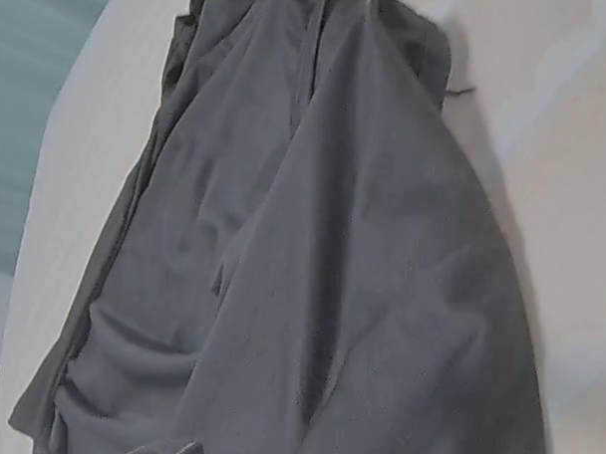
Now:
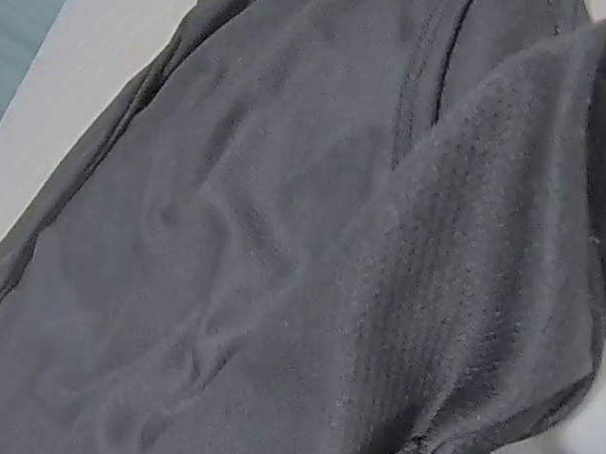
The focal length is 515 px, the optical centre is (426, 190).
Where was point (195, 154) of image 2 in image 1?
[190, 200]
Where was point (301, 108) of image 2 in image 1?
[244, 146]
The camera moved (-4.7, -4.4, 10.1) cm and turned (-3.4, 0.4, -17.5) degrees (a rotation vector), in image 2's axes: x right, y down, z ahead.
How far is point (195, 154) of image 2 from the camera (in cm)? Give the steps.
Match in image 1: (190, 200)
Lens distortion: too large to triangulate
Depth by eye ≈ 21.7 cm
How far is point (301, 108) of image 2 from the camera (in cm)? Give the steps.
Match in image 1: (244, 146)
Lens distortion: too large to triangulate
Depth by eye ≈ 18.5 cm
